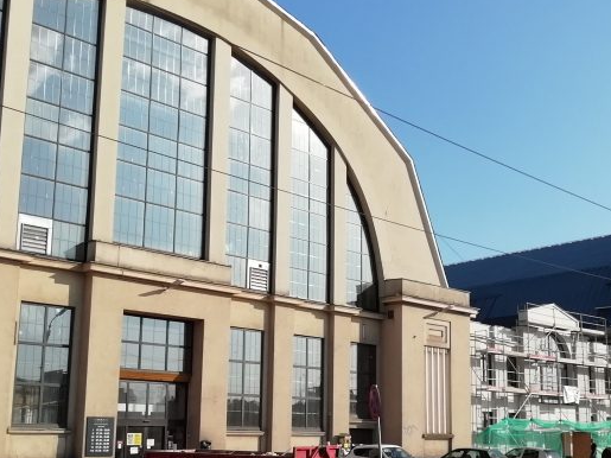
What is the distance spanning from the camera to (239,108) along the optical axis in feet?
116

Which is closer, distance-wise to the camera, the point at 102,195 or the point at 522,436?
the point at 102,195

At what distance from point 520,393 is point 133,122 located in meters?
25.8

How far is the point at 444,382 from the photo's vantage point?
39338 millimetres

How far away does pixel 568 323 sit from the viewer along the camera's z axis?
50.0 m

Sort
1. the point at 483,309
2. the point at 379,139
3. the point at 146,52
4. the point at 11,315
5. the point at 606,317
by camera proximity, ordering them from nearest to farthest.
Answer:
the point at 11,315 < the point at 146,52 < the point at 379,139 < the point at 606,317 < the point at 483,309

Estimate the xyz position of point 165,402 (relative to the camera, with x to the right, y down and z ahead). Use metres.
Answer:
(-4.94, 6.21, 31.19)

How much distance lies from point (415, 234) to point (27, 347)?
19.1 meters

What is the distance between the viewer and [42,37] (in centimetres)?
3001

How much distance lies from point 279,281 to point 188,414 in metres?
6.46

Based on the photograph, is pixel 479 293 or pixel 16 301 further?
pixel 479 293

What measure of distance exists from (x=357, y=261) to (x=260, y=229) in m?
5.47

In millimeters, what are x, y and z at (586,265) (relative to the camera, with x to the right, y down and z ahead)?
(20361, 2597, 61135)

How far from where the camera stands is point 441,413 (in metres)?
38.8

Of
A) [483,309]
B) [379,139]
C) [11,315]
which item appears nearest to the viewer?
[11,315]

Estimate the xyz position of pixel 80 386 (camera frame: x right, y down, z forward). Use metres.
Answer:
(-7.14, 5.04, 28.23)

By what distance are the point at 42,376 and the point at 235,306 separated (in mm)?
8134

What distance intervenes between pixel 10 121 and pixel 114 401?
944 cm

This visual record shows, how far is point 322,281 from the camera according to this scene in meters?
36.8

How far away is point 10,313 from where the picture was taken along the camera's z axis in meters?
27.0

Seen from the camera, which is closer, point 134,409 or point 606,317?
point 134,409

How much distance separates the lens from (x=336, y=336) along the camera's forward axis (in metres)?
36.2

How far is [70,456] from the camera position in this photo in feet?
90.8
